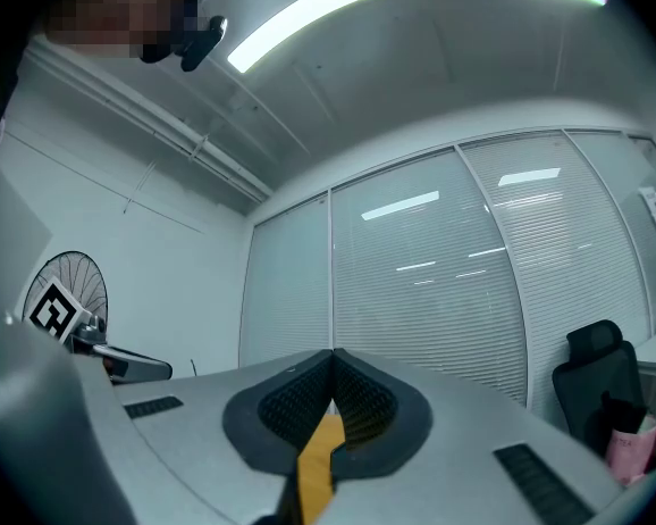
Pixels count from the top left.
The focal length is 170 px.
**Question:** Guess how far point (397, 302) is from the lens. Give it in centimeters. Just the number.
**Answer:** 94.9

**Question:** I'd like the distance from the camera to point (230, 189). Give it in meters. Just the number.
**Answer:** 2.301

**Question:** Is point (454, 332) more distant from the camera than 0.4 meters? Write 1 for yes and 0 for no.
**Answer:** 1

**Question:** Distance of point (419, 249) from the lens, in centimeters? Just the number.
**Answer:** 97.6

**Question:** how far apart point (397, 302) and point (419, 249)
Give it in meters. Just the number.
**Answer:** 0.354

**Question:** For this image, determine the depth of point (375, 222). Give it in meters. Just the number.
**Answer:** 1.208

